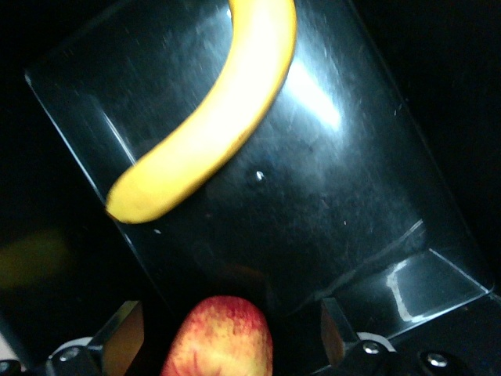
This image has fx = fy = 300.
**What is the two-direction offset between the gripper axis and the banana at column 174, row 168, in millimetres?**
It's 37 millimetres to the left and 74 millimetres up.

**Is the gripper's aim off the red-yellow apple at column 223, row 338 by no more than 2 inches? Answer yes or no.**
Yes.

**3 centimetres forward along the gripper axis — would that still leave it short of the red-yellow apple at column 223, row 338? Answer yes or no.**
No.

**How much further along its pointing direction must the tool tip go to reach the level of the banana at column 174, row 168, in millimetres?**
Roughly 26 millimetres ahead of the tips.

